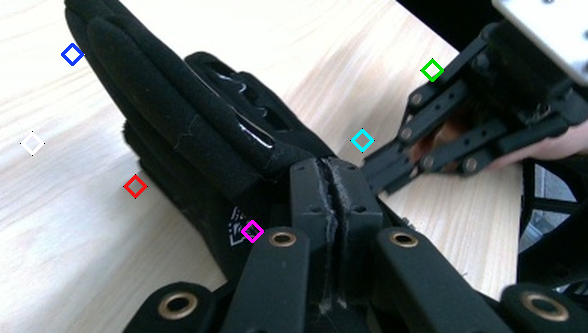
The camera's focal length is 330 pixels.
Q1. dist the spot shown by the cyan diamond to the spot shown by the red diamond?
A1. About 16.3 centimeters apart.

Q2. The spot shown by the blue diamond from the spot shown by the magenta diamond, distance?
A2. 16.2 centimeters

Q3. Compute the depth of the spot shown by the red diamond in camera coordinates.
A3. The camera is 16.7 centimeters from the spot shown by the red diamond.

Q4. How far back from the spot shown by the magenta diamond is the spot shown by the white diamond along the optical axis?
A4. The spot shown by the white diamond sits 4.3 centimeters further back.

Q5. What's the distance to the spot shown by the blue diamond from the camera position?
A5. Its depth is about 18.9 centimeters.

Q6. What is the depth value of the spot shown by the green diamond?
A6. That's 35.7 centimeters.

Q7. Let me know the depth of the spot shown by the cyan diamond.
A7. 25.5 centimeters, roughly.

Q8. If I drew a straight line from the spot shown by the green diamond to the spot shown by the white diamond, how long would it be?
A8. Roughly 35.3 centimeters.

